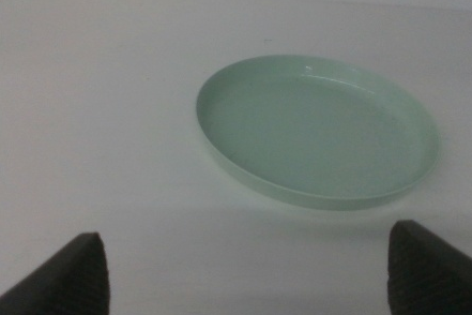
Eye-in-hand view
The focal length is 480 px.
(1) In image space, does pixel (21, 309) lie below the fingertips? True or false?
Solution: True
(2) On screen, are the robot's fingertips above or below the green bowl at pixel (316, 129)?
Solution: Below
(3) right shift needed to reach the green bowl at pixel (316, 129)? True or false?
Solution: True
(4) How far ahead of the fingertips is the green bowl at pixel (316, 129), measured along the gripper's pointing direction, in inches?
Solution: 10.1 in
